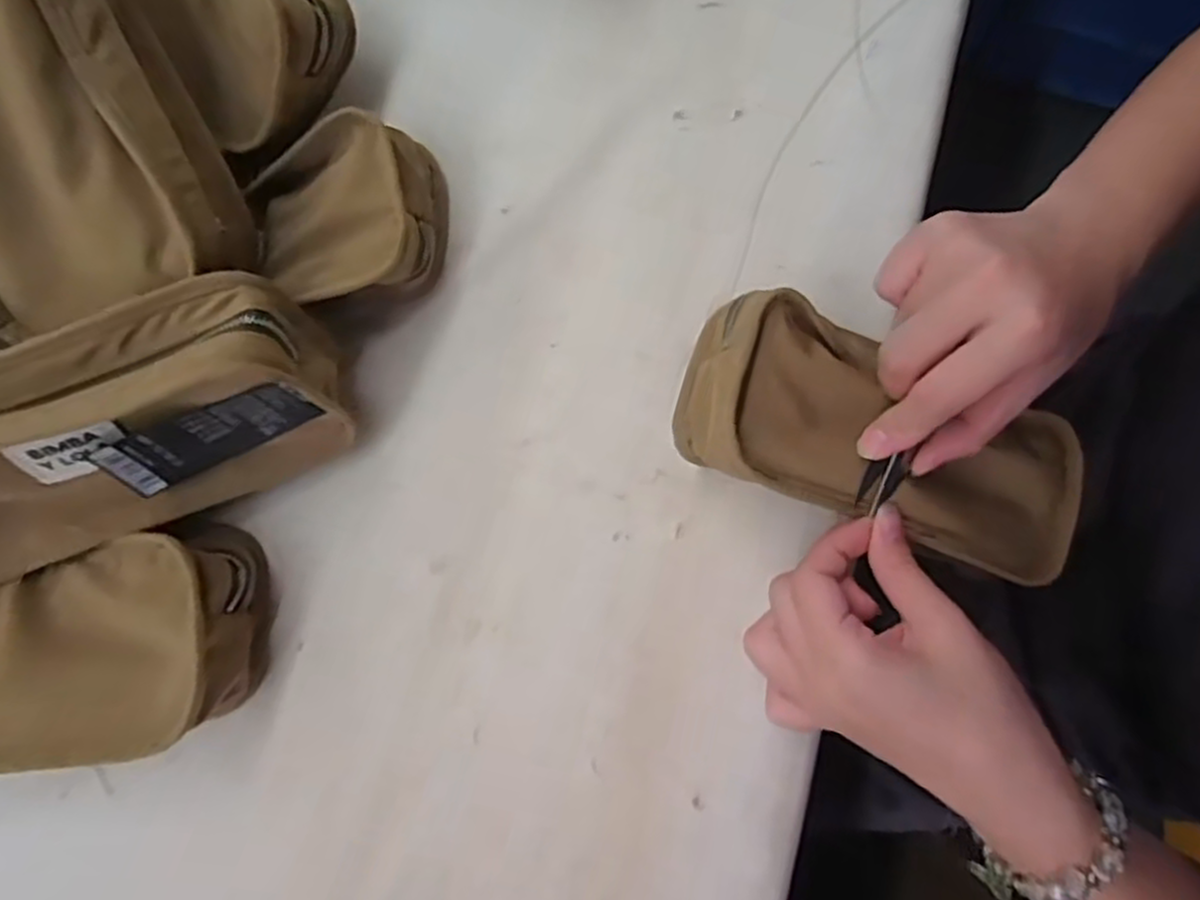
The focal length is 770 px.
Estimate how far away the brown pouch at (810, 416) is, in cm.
34.4
